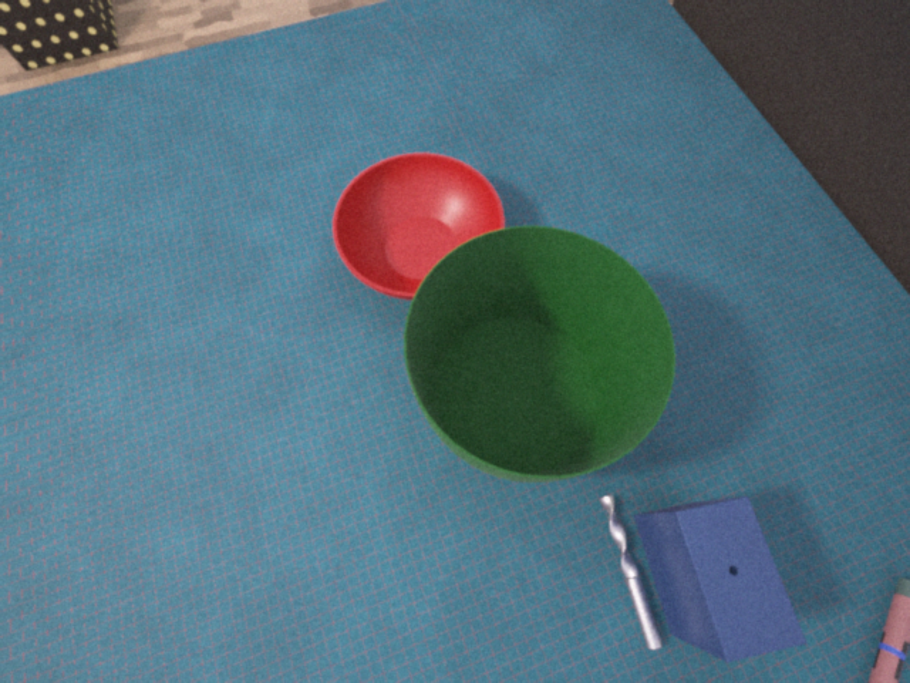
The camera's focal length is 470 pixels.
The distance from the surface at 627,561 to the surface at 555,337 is 178 millimetres.
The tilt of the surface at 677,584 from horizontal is 90°.
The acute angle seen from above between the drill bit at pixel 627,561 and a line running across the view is 77°.
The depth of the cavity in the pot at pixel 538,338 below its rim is 115 millimetres.
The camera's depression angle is 68°.
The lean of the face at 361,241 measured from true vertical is 50°.
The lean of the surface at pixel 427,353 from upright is 9°.
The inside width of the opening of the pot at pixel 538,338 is 158 millimetres.
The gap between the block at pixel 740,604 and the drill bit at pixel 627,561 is 10 millimetres.
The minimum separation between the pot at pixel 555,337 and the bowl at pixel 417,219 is 14 millimetres.
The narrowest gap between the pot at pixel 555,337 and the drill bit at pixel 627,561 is 35 millimetres.
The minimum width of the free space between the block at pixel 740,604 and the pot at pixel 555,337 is 49 millimetres.
